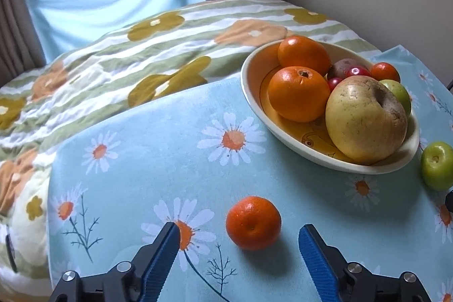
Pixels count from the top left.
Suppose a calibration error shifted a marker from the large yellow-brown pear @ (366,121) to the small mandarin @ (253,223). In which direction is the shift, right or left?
left
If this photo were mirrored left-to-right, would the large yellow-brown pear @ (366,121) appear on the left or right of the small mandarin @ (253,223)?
left
